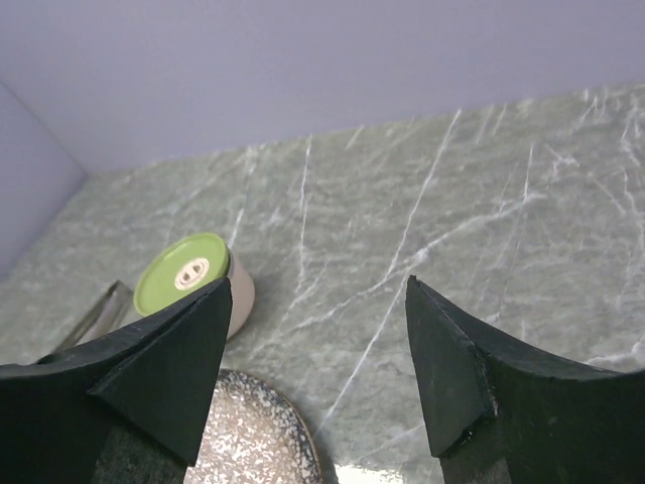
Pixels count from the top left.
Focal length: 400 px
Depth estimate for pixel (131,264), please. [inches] 23.6 in.
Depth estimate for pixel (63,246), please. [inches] 27.7 in.
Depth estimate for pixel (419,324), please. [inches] 4.8 in.
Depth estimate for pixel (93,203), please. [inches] 30.6 in.
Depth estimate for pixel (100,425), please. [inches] 2.6 in.
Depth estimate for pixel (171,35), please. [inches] 23.5 in.
